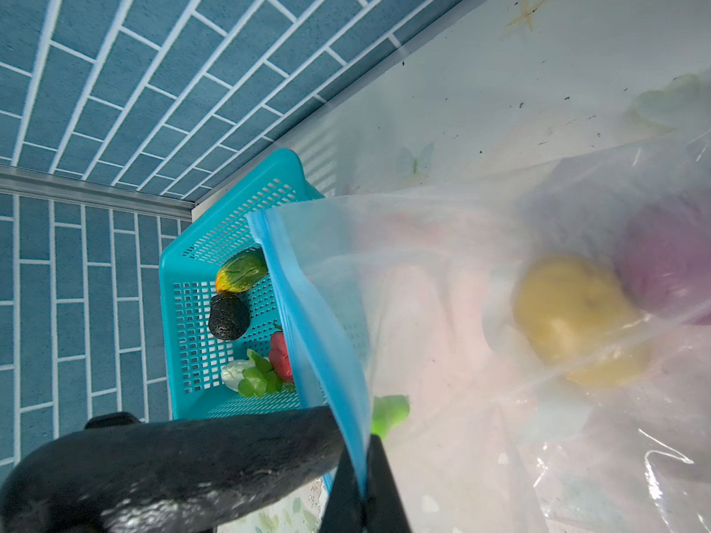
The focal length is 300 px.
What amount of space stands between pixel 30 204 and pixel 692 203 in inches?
32.67

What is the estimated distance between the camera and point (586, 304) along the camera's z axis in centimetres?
19.6

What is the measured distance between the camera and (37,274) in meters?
0.50

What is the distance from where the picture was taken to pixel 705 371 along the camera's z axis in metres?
0.18

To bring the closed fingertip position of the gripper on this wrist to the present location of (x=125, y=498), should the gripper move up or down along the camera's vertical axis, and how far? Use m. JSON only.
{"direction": "down", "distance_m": 0.017}

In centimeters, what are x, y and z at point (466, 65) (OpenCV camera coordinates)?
(11.2, -18.7, 30.8)

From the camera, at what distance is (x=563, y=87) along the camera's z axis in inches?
10.08

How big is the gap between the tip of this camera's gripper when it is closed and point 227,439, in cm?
5.3

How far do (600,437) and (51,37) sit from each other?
582 mm

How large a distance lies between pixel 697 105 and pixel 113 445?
37.2cm

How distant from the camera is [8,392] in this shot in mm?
450

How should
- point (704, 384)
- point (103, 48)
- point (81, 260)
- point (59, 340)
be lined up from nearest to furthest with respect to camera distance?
1. point (704, 384)
2. point (103, 48)
3. point (59, 340)
4. point (81, 260)

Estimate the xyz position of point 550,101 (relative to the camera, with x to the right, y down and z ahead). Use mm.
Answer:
(167, -132, 261)

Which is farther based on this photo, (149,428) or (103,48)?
(103,48)

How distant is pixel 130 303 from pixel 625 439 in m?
0.74

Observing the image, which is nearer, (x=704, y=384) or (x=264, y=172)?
(x=704, y=384)

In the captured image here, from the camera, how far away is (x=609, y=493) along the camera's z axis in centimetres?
20.1

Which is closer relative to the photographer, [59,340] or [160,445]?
[160,445]

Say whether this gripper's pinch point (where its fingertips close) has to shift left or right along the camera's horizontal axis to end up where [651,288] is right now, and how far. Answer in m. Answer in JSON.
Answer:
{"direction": "right", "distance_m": 0.189}

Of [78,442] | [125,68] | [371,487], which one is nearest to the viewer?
[371,487]

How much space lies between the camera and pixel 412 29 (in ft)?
1.18

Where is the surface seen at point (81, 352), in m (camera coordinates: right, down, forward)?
(-0.473, 0.139, 0.521)

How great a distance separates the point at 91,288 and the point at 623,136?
765 millimetres

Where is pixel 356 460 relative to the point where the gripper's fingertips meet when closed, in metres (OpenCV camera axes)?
(0.000, -0.007, -0.016)

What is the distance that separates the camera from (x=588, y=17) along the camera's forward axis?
248 mm

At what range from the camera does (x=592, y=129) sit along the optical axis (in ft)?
0.79

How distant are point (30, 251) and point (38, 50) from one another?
332mm
